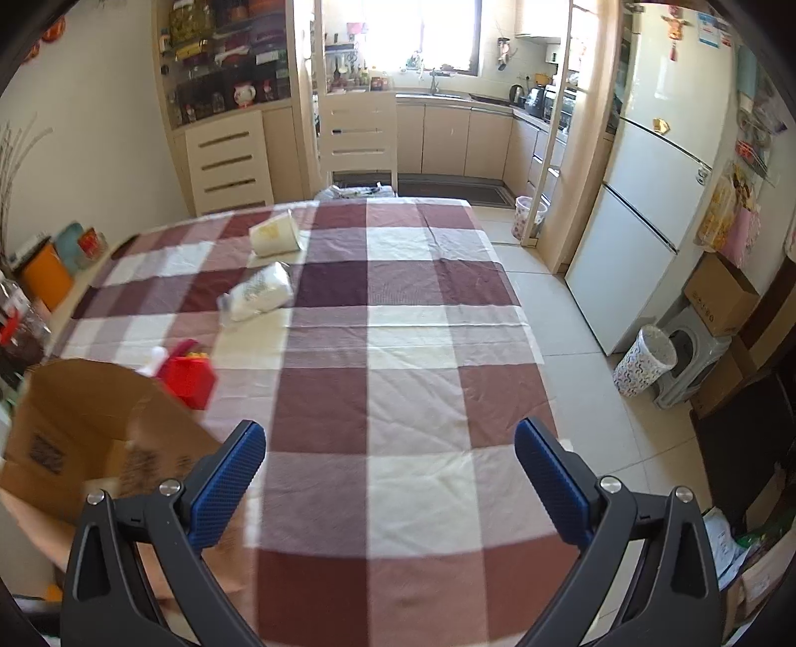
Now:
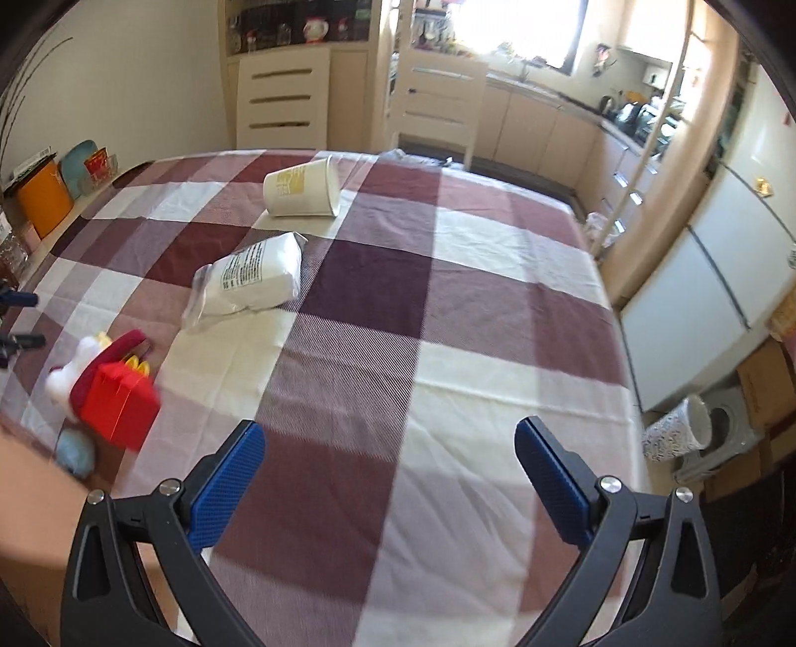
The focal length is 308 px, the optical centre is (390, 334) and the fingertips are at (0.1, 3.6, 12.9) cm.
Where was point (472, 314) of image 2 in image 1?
[397, 285]
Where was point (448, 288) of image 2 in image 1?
[380, 275]
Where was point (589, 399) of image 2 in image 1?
[487, 316]
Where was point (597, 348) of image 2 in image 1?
[490, 287]
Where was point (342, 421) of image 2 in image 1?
[331, 354]
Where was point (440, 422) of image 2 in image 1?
[388, 343]
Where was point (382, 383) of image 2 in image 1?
[350, 331]
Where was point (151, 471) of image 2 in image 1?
[220, 417]
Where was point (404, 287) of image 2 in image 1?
[353, 280]
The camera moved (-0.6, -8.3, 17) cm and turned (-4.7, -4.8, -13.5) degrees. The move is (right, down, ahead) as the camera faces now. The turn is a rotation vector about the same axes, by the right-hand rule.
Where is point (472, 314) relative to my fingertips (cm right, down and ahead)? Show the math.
In image 1: (397, 285)
Lens distortion: small
With the camera's turn undone = (397, 285) rotated by (4.7, 4.8, 13.5) degrees = (438, 265)
Parallax in y = 265 - 314 = -49 px
Pixels from centre = 265 - 334 = -69 px
Depth = (focal length * move down - pixels from centre * move ahead) / parallax = (308 * (-8.3) - (-69) * 17) / (-49) = (-2556.4 - (-1173)) / (-49) = -1383.4 / (-49) = 28.2 cm
Right of the camera: about 7.6 cm
Down from the camera: about -2.0 cm
Offset = (right, down, depth) - fingertips = (7.6, -2.0, 28.2) - (0.1, 3.6, 12.9) = (7.5, -5.6, 15.3) cm
Between the fingers? no
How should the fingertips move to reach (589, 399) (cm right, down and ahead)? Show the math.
In image 1: (487, 316)
Lens distortion: too large to triangulate
Estimated depth: about 23.7 cm
Right of the camera: about 18.4 cm
Down from the camera: about 6.0 cm
Offset = (right, down, depth) - fingertips = (18.4, 6.0, 23.7) - (0.1, 3.6, 12.9) = (18.3, 2.4, 10.8) cm
Between the fingers? no
